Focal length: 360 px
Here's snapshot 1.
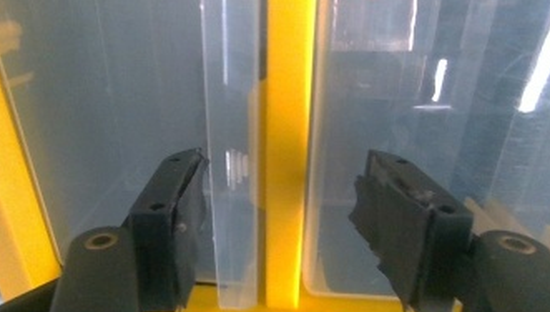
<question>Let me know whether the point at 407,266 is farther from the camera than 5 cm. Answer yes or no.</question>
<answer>yes</answer>
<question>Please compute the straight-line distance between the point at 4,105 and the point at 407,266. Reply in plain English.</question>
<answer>Best guess: 12.3 cm.</answer>
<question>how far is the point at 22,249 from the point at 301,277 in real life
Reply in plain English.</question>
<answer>Roughly 9.9 cm in a straight line.</answer>
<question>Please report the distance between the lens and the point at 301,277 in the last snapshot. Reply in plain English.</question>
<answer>The camera is 13.2 cm from the point at 301,277 in the last snapshot.</answer>
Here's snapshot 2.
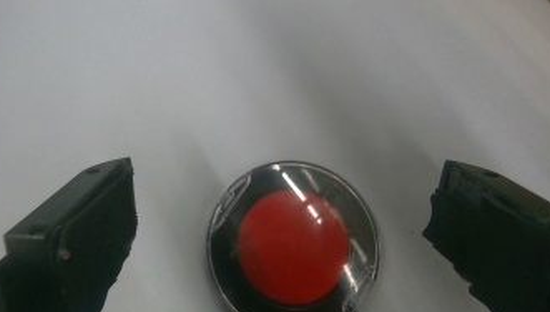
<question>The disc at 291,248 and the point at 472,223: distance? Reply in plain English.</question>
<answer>About 6.5 cm apart.</answer>
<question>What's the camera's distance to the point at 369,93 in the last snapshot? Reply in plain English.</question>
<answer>15.7 cm from the camera.</answer>
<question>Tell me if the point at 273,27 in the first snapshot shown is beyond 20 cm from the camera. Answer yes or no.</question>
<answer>no</answer>
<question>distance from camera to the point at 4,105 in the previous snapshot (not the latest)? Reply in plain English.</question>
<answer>Estimated at 10.6 cm.</answer>
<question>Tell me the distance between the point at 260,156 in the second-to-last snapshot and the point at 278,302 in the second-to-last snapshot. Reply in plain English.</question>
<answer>They're about 5.7 cm apart.</answer>
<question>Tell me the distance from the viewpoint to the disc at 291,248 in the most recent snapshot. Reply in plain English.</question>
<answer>Roughly 13.0 cm from the viewpoint.</answer>
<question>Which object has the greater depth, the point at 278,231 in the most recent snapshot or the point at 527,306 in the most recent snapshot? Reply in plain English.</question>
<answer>I think the point at 278,231 in the most recent snapshot.</answer>
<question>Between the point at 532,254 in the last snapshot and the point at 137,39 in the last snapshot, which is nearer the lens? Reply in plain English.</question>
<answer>It's the point at 532,254 in the last snapshot.</answer>
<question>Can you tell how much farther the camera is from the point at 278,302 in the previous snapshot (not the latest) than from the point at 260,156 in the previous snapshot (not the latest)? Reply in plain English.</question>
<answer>2.2 cm.</answer>
